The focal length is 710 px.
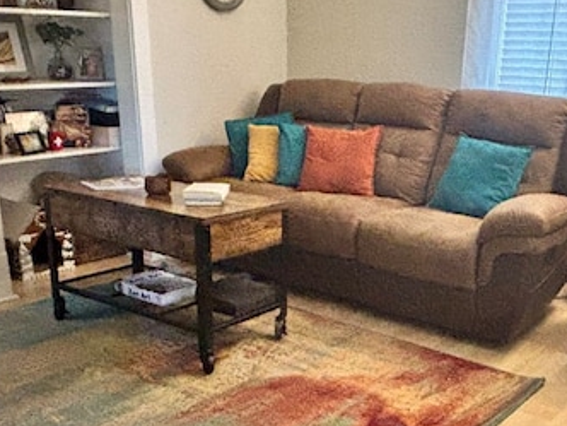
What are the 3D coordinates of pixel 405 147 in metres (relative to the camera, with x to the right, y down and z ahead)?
(0.62, -0.32, 3.54)

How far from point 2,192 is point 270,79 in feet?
5.69

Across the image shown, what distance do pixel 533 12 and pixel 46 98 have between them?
8.69ft

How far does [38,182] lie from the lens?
13.3 ft

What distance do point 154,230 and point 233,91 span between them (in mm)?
1953

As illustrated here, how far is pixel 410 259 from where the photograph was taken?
285 centimetres

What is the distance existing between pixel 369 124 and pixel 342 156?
31 cm

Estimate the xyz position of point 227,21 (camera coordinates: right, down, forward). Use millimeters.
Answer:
(-316, -1124, 4347)

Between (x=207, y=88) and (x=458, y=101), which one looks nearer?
(x=458, y=101)

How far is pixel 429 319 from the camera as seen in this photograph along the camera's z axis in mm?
2914

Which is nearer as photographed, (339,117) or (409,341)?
(409,341)

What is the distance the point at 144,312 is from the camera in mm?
2774

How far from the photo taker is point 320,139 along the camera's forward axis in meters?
3.67

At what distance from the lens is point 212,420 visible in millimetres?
2243

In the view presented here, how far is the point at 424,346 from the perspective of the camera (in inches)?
110

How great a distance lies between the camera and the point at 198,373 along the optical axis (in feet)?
8.48

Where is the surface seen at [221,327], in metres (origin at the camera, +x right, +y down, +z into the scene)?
(-0.23, 0.42, 2.62)

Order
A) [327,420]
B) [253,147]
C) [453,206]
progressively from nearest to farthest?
[327,420], [453,206], [253,147]

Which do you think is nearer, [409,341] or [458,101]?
[409,341]

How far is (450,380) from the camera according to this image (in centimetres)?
247

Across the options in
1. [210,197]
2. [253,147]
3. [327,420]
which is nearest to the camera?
[327,420]

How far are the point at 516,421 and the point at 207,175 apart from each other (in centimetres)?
212

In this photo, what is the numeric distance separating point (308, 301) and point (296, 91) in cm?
133
